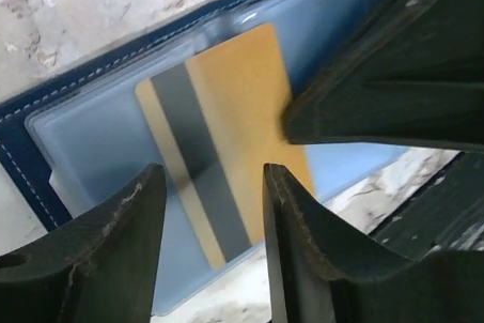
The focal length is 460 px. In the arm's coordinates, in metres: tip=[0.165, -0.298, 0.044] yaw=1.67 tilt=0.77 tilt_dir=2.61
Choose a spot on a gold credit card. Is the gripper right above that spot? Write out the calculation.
Gold credit card: at (213, 102)
Going straight down, the gripper lands at: (191, 156)
Error right in the image: about 0.008 m
Error up in the image: about 0.019 m
Image right, in the arm's axes = (cos(yaw), sin(yaw)) = (cos(1.67), sin(1.67)) = (-0.099, 0.995)
Image up, in the arm's axes = (-sin(yaw), cos(yaw)) = (-0.995, -0.099)
Move = error right * image right + error up * image up = 0.008 * (-0.099, 0.995) + 0.019 * (-0.995, -0.099) = (-0.020, 0.006) m
New position = tip + move = (0.165, -0.298) + (-0.020, 0.006) = (0.145, -0.292) m
Length of the move = sqrt((-0.020)^2 + 0.006^2) = 0.021 m
Lined up (within 0.02 m)? 0.021 >= 0.02, so no
